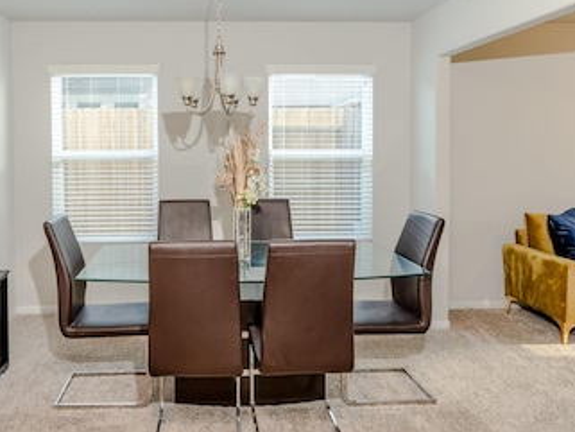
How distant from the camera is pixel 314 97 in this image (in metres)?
5.72

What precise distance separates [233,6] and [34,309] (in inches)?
120

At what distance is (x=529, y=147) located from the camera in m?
5.92

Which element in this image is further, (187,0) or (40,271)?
(40,271)

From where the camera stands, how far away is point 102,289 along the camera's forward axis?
18.2 feet

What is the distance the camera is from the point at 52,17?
16.4 ft

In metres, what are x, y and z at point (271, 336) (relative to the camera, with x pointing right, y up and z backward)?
(-0.08, -0.56, -3.11)

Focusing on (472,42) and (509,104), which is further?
(509,104)

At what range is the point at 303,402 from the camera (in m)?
3.75

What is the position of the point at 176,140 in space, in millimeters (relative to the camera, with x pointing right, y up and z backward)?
(-965, 654, -5495)

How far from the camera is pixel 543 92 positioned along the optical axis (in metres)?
5.88

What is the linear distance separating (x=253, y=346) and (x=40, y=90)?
3.21 metres

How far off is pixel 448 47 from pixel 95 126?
295 cm

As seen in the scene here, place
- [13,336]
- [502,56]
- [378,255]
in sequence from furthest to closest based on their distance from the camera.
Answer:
[502,56] > [13,336] > [378,255]

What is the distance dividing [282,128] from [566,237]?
2.42m

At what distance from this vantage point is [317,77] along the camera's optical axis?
5.69m

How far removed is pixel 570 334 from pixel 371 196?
185cm

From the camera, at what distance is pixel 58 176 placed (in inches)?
213

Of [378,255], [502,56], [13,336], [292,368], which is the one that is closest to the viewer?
[292,368]

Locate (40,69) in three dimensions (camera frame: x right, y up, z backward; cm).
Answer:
(-211, 125, -525)

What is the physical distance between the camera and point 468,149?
5.86m

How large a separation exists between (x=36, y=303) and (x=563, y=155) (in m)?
4.78

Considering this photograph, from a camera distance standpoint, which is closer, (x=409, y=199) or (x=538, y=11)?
(x=538, y=11)
